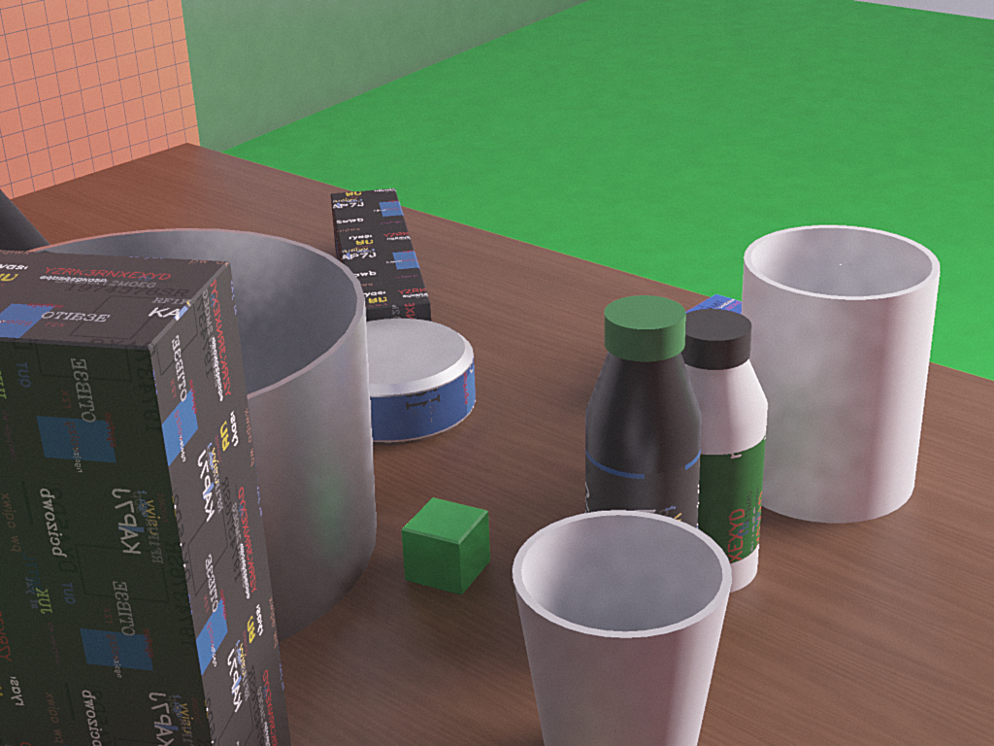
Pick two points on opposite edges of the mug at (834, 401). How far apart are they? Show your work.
Real span ≈ 13.9 cm
Edge pixels: (828, 522), (843, 226)
Span in the image = √((843 − 828)² + (522 − 226)²) = 296 px
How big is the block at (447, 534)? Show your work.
Real span ≈ 3.7 cm
Edge pixels: (434, 588), (456, 503)
Span in the image = √((456 − 434)² + (588 − 503)²) = 88 px
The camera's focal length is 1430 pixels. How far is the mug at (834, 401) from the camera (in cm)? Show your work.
Distance = focal length × real span / span in the image = 1430 × 13.9 / 296 = 67.2 cm
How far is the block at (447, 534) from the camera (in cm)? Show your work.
Distance = focal length × real span / span in the image = 1430 × 3.7 / 88 = 60.1 cm
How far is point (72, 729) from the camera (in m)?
0.433
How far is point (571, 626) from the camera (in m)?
0.449
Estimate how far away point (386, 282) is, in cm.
80.9
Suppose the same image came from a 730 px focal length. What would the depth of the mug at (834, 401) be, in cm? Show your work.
Distance = focal length × real span / span in the image = 730 × 13.9 / 296 = 34.3 cm
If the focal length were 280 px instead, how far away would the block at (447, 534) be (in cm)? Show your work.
Distance = focal length × real span / span in the image = 280 × 3.7 / 88 = 11.8 cm
